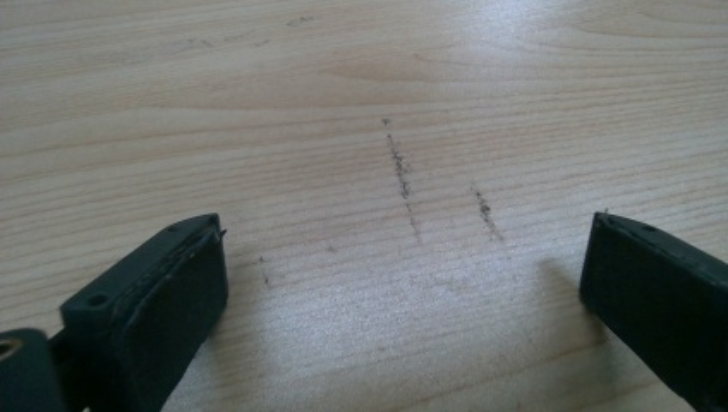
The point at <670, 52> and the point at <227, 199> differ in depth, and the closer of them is the point at <227, 199>.
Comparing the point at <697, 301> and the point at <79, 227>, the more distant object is the point at <79, 227>.
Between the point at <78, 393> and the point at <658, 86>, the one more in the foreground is the point at <78, 393>.
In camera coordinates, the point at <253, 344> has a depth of 3.7 in.
